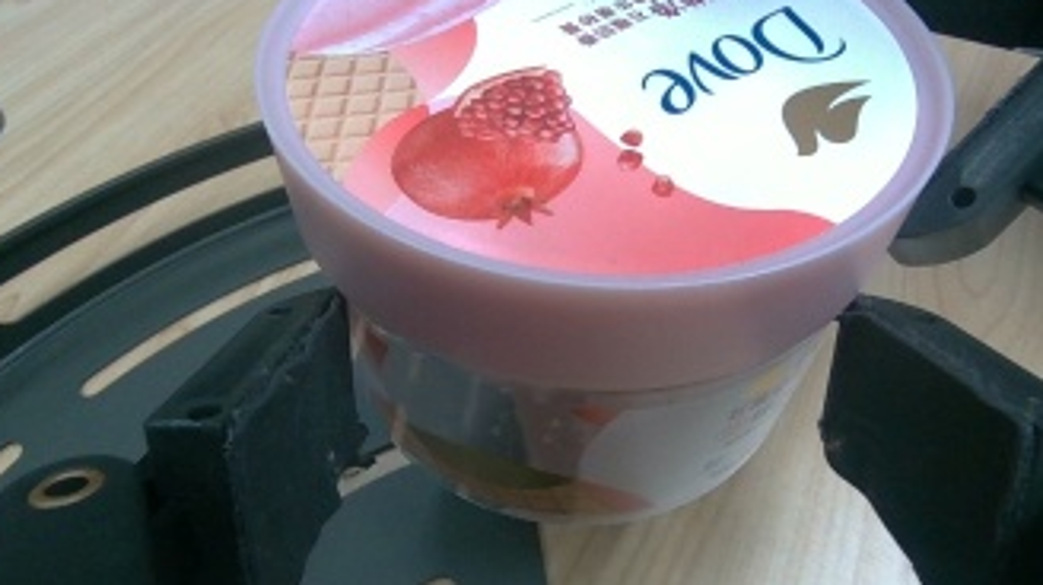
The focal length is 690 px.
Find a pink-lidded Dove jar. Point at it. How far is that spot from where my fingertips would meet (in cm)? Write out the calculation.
Where the fingertips would meet: at (586, 357), depth ≈ 11.4 cm
Pink-lidded Dove jar: at (608, 122), depth ≈ 8.1 cm
Ahead = object depth − fingertip depth = 8.1 − 11.4 = -3.3 cm
Right of the fingertips ≈ 0.0 cm
Down from the fingertips ≈ -3.0 cm
Straight-line distance = √(ahead² + right² + down²) = √((-3.3)² + 0.0² + (-3.0)²) = 4.5 cm
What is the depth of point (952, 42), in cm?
30.0
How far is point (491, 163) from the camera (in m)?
0.078
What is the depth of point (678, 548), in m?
0.178
